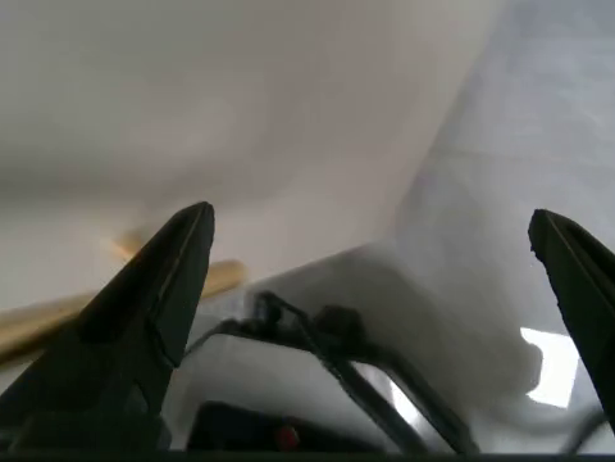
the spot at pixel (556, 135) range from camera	0.570 m
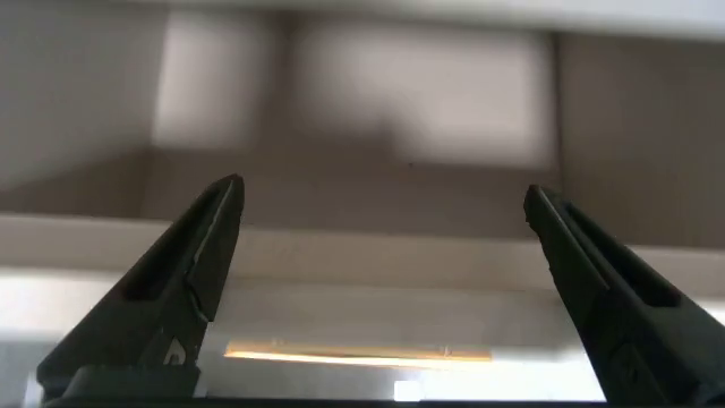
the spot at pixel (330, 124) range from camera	0.326 m
